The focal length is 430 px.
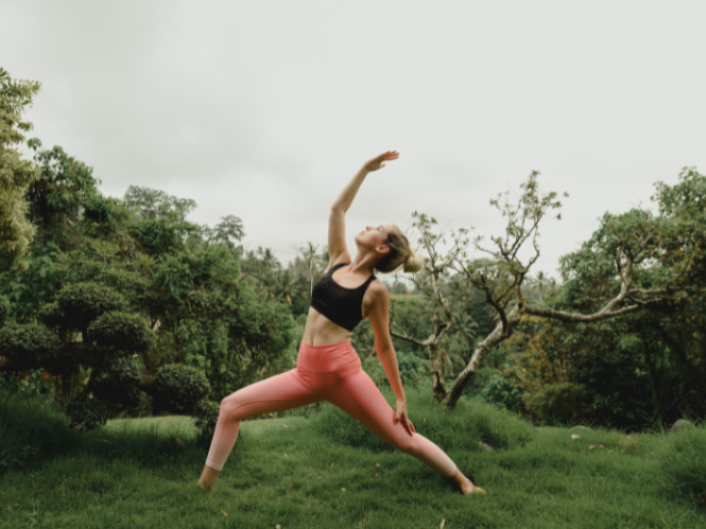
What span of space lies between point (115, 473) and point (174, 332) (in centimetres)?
236

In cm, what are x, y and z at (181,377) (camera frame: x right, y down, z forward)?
(-184, 121, 449)

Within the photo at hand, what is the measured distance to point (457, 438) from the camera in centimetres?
485

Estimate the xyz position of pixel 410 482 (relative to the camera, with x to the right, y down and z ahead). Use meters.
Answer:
(0.50, 1.95, 3.83)

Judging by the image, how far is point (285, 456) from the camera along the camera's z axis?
15.3ft

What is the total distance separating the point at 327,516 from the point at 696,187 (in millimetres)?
9253

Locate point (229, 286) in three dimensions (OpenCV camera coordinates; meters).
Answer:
(-1.83, 0.33, 6.26)

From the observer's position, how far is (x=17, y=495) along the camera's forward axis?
321 cm

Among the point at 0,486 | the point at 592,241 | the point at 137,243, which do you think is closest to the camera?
the point at 0,486

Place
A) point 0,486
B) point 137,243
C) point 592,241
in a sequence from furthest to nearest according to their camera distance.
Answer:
point 592,241 > point 137,243 > point 0,486

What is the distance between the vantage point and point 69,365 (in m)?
4.51

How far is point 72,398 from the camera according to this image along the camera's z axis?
438cm

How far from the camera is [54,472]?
3616mm

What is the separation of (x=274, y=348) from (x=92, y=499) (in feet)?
10.7

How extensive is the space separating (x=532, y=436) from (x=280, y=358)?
3649 millimetres

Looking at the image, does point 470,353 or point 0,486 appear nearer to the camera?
point 0,486

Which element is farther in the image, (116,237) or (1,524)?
(116,237)

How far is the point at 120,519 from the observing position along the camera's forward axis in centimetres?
297

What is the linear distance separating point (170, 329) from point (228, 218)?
34.5 metres

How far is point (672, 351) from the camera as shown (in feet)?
31.0

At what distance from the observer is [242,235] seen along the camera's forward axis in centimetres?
3853

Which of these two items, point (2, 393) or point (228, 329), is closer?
point (2, 393)

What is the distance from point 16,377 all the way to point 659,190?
12266 mm
